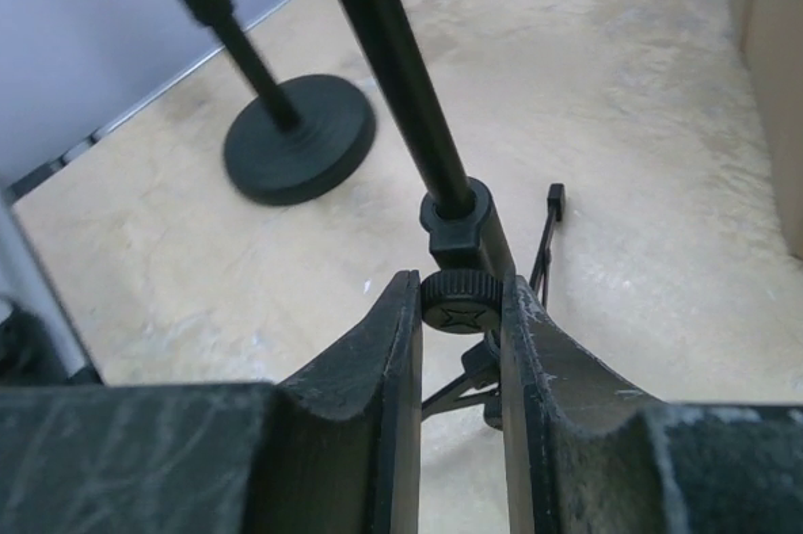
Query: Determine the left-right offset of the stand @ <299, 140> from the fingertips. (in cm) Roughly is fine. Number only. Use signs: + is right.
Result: -11
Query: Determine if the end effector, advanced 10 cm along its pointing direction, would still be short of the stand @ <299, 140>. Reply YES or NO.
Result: YES.
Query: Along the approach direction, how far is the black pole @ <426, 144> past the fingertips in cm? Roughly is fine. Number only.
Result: 3
